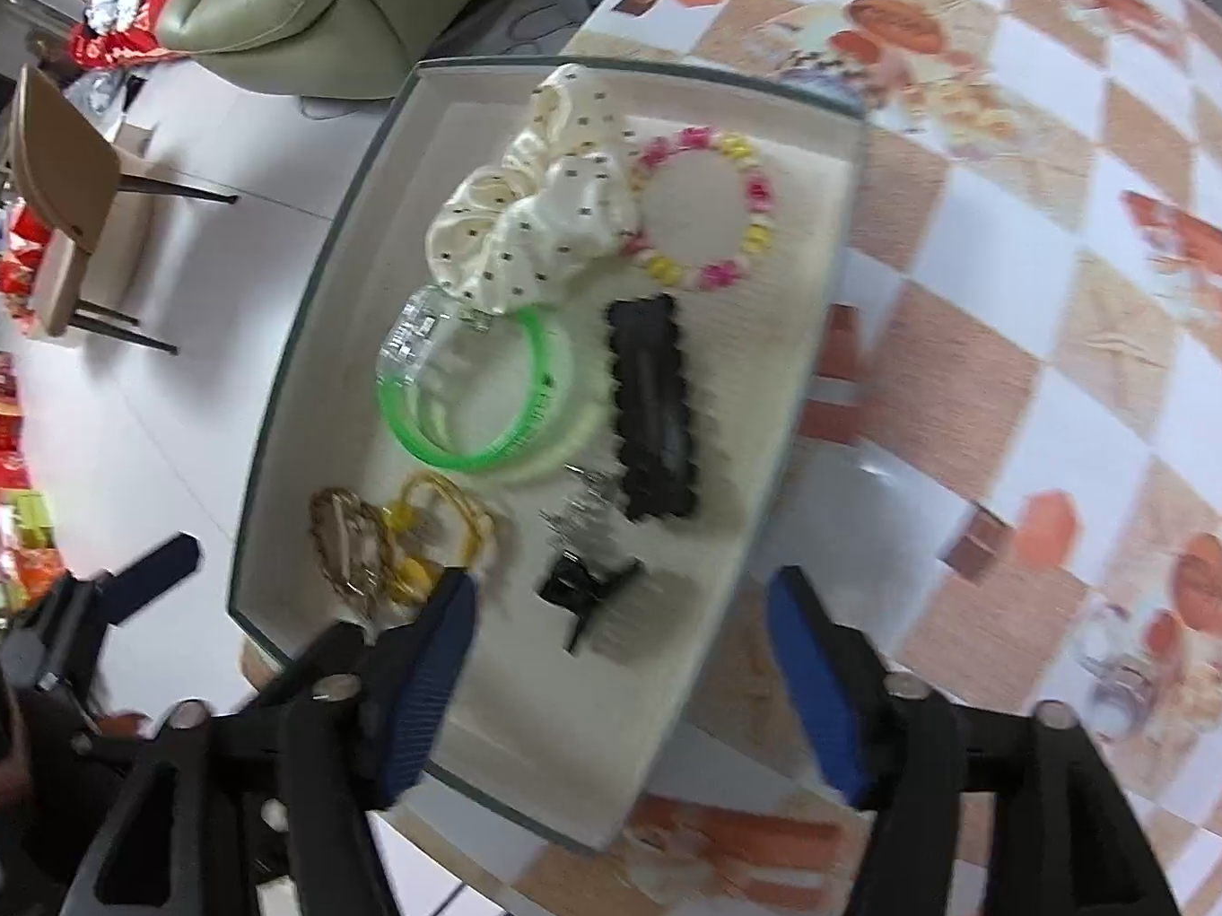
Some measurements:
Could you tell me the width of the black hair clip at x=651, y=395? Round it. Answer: Around 1 inch.
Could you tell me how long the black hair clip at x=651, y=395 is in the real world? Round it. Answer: Around 3 inches.
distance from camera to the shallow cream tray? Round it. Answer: Around 8 inches.
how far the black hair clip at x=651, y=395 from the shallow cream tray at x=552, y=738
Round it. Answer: Around 6 inches.
